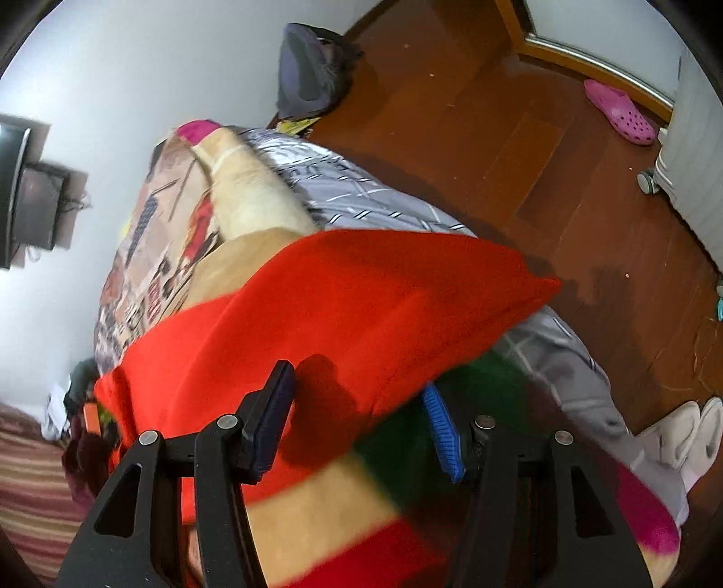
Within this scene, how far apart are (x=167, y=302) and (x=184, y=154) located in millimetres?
339

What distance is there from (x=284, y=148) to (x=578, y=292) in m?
0.65

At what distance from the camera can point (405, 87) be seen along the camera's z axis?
790mm

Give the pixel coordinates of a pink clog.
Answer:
(622, 113)

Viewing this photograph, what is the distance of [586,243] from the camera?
43.6cm

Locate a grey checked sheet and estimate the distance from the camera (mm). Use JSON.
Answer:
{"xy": [362, 195], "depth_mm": 360}

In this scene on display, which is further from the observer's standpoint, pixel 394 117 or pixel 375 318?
pixel 394 117

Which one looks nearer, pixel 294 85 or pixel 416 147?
pixel 416 147

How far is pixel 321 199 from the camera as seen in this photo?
35.4cm

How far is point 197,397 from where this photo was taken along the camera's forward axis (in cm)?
13.1

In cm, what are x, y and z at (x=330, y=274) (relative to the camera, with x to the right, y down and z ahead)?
(-1.1, -1.4, 14.7)

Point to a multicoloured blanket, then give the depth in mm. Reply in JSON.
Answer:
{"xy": [316, 498], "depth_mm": 86}

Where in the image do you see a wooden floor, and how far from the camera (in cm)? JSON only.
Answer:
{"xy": [520, 136], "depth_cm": 54.2}

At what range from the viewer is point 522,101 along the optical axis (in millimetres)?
532

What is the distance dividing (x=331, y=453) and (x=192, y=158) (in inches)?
23.42

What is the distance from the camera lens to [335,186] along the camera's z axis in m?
0.37

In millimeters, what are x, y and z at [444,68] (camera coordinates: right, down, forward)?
(328, -824, 695)

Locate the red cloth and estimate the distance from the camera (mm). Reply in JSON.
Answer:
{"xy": [339, 308], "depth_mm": 135}

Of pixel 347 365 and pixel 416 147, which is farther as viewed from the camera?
pixel 416 147

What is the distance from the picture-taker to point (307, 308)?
14.0 centimetres

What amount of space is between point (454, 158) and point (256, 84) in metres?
1.04

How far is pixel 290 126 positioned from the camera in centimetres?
106.4
